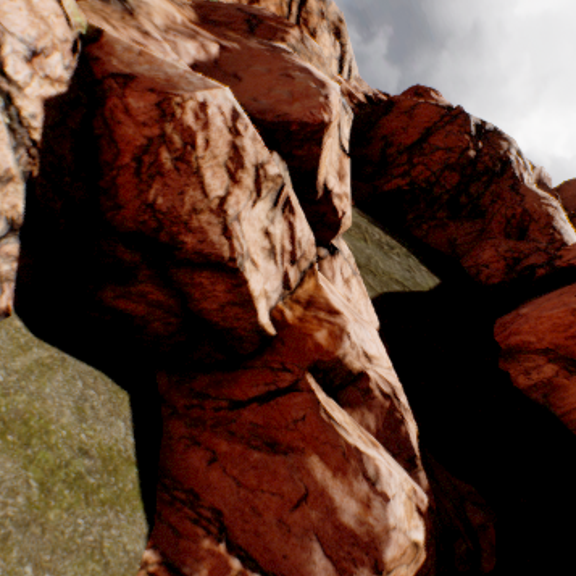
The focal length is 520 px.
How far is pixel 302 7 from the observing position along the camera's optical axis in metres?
56.6

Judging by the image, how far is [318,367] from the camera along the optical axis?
1187 centimetres

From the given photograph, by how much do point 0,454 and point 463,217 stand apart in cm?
3119

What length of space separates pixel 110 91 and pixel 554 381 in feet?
55.6

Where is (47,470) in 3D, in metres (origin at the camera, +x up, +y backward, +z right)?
(-2.59, -8.30, -3.35)

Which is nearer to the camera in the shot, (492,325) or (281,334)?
(281,334)

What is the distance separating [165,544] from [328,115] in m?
9.97

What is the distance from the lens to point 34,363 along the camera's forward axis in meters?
9.18

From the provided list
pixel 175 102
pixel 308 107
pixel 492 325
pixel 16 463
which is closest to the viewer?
pixel 16 463

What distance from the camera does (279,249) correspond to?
40.7 ft

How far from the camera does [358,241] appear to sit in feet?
82.7

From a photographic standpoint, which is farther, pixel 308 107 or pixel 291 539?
pixel 308 107

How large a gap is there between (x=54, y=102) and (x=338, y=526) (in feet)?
29.1

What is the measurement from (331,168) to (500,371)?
34.9 ft

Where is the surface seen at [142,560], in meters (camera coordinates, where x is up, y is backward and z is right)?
(-4.14, -8.64, -2.11)

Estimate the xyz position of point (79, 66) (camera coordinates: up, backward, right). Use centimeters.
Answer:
(409, -1005, -371)

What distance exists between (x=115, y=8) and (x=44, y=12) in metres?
3.84

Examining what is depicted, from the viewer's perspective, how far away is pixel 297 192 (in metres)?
14.5

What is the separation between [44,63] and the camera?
9.32m

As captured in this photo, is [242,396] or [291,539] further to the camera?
[242,396]

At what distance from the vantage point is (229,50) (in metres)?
14.5

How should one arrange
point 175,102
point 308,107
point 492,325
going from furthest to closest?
point 492,325, point 308,107, point 175,102

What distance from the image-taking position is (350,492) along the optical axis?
9.98m
